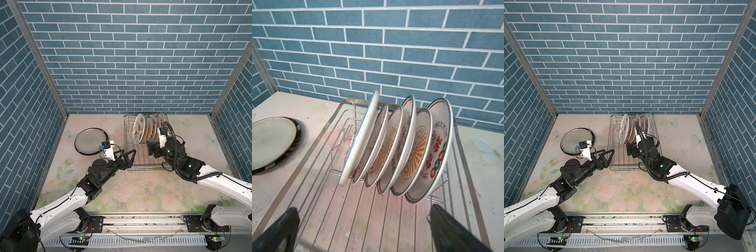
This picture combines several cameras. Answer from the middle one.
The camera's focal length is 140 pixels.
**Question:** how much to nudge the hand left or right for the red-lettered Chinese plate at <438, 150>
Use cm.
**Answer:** 12.0 to the right

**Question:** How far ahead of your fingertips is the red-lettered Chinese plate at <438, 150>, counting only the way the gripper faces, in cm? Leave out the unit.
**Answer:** 12.1

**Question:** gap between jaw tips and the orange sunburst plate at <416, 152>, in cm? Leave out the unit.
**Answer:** 18.0

